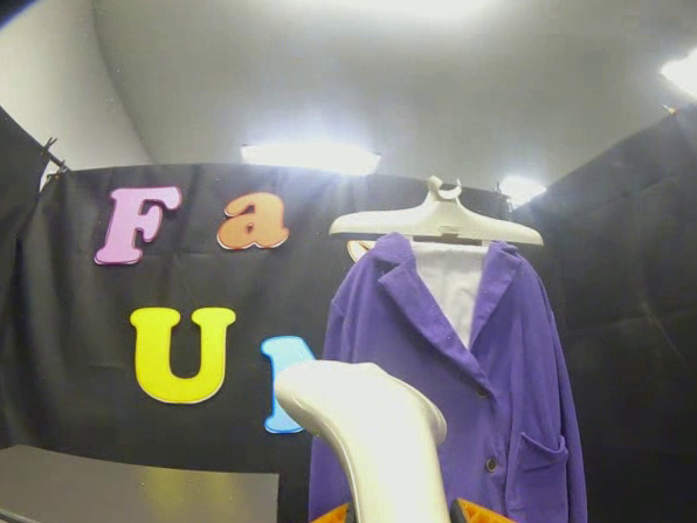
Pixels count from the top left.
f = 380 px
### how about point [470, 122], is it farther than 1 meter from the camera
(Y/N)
Y.

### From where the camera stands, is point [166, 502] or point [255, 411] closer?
Point [166, 502].

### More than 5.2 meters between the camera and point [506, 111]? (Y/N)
N.

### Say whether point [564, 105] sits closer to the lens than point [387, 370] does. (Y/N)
N.

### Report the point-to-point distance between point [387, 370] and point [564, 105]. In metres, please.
Roughly 2.72 meters.

